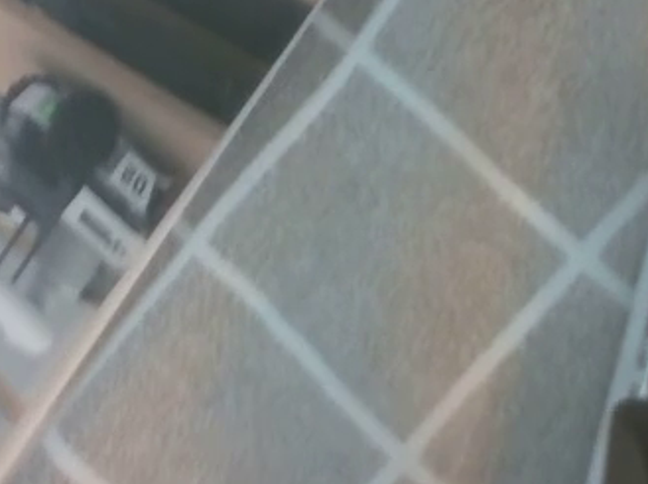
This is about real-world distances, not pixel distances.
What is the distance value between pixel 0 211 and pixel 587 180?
3.71 inches

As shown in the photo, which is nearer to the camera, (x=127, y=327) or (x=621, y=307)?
(x=621, y=307)

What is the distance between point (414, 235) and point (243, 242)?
27mm

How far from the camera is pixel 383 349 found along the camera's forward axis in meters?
0.179

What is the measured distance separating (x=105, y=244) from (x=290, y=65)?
41 millimetres

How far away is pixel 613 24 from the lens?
174mm

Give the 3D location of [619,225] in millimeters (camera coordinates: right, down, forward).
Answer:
(42, -2, 171)

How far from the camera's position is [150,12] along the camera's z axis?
19.1 centimetres

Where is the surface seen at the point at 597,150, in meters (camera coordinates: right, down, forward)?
(0.039, -0.013, 0.173)

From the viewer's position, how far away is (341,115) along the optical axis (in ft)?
0.602

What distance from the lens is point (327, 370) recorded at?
18.1cm

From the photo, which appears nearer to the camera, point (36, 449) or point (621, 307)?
point (621, 307)

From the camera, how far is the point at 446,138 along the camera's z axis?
17.9cm

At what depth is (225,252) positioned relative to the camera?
0.187m

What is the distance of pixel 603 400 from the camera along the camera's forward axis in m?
0.169

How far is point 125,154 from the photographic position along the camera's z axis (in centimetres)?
19.0

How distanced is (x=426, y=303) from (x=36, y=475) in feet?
0.230

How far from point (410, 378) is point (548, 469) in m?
0.024

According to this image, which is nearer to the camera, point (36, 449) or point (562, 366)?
point (562, 366)

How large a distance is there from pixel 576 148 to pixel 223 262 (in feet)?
0.185

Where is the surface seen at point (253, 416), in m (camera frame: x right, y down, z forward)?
(-0.011, 0.027, 0.183)
